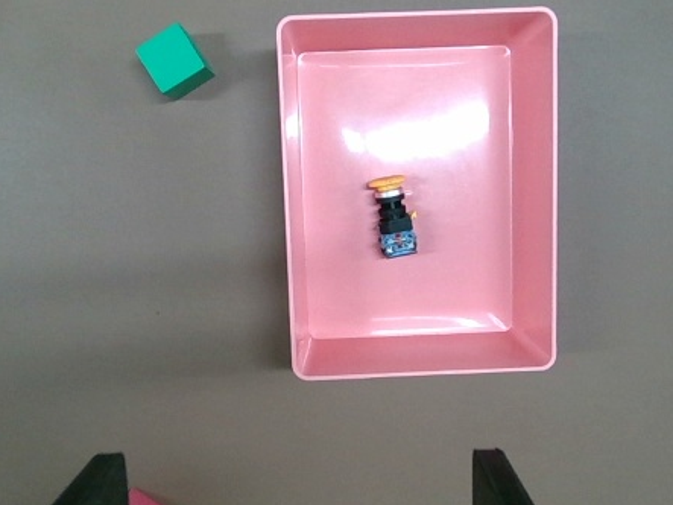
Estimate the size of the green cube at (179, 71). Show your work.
Actual size ~ 5.9 cm
Opposite edges: (157, 36), (192, 91)
Apparent size = sqrt((192 - 157)**2 + (91 - 36)**2) = 65 px
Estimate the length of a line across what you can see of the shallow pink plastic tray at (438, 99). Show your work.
Actual size ~ 32.2 cm
Opposite edges: (416, 13), (429, 373)
Apparent size = sqrt((429 - 416)**2 + (373 - 13)**2) = 360 px
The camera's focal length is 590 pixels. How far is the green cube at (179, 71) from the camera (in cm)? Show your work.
Depth = focal length * actual size / apparent size = 590 * 5.9 / 65 = 53.6 cm
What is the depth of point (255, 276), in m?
0.622
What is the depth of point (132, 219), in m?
0.614
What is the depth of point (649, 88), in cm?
60.0
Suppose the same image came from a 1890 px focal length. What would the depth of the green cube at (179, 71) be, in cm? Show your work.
Depth = focal length * actual size / apparent size = 1890 * 5.9 / 65 = 171.6 cm
